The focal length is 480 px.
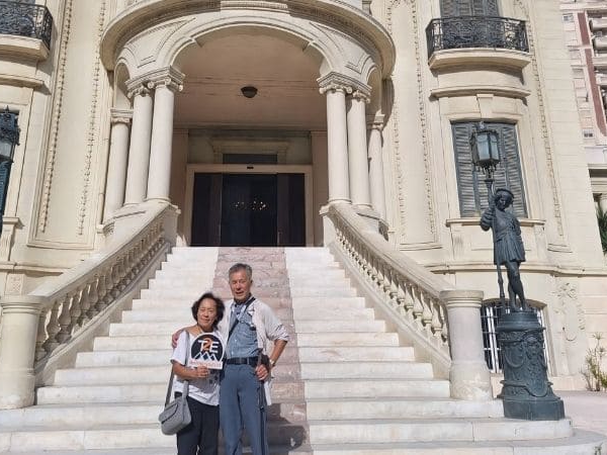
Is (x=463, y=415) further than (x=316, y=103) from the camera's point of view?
No

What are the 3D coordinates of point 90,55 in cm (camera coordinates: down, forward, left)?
(-454, 1222, 561)

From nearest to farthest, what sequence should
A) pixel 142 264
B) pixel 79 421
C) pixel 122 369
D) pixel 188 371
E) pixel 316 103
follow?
pixel 188 371, pixel 79 421, pixel 122 369, pixel 142 264, pixel 316 103

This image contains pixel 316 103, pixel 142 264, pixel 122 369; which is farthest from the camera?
pixel 316 103

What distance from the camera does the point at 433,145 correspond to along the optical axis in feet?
40.9

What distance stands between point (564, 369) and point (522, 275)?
2220mm

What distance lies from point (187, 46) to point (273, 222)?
592 cm

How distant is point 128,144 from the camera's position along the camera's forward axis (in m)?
12.0

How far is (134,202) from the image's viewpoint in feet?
32.2

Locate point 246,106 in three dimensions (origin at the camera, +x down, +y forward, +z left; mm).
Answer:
(-3458, 13525, 1644)

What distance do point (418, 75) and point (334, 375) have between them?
32.7 ft

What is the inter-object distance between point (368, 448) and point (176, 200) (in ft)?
36.3

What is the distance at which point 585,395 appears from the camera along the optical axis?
9.16 metres

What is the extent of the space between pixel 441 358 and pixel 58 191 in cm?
966

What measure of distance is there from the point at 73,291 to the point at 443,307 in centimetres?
461

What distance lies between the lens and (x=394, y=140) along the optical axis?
1293 centimetres

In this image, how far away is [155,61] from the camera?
401 inches

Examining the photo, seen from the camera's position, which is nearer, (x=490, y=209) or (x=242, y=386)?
(x=242, y=386)

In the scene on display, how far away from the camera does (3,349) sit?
15.7 ft

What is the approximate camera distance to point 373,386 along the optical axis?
5.16 meters

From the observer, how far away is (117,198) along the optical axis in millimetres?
11389

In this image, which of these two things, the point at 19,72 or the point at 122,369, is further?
the point at 19,72

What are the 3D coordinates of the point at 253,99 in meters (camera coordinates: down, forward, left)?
(-3.56, 13.17, 1.40)
